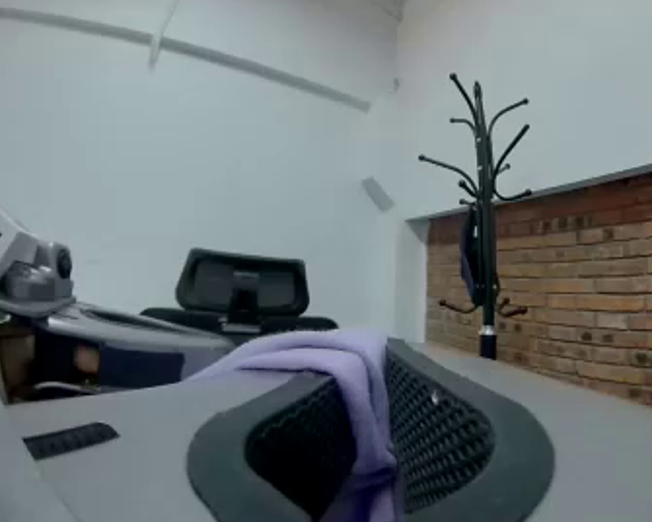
Give me the depth of pixel 417,310.
Answer: 156 centimeters.
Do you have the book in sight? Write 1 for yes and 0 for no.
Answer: 0
camera-to-pixel 148,152 minus camera-to-rack at 483,217?
Answer: 48 centimeters.
Give me the depth of pixel 507,258.
Answer: 109 centimeters.
